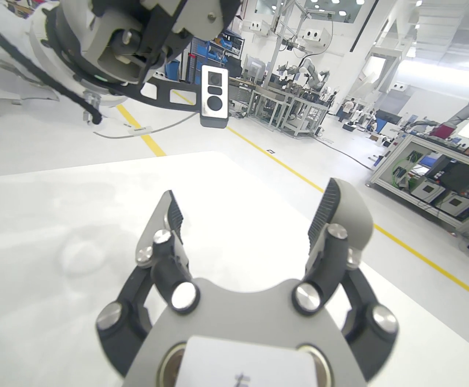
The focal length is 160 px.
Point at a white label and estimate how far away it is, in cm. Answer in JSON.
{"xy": [210, 362], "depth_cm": 4.2}
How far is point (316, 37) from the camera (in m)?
4.70
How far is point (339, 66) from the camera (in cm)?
508.7
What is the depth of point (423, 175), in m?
2.38
